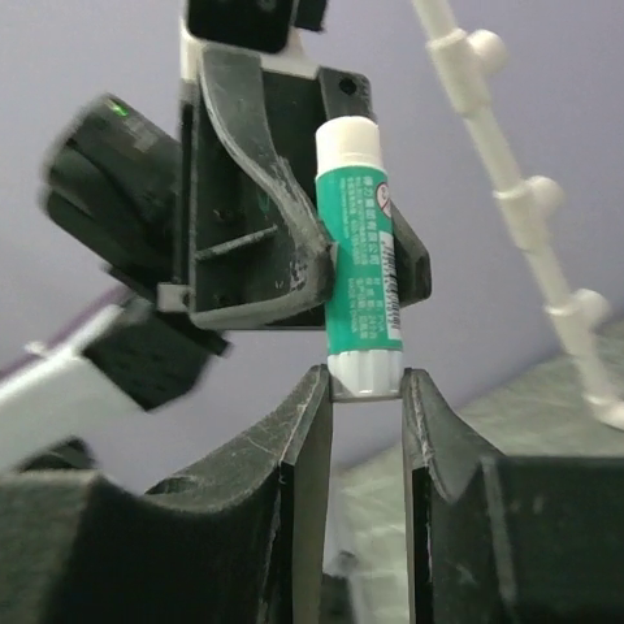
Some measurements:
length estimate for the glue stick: 7 centimeters
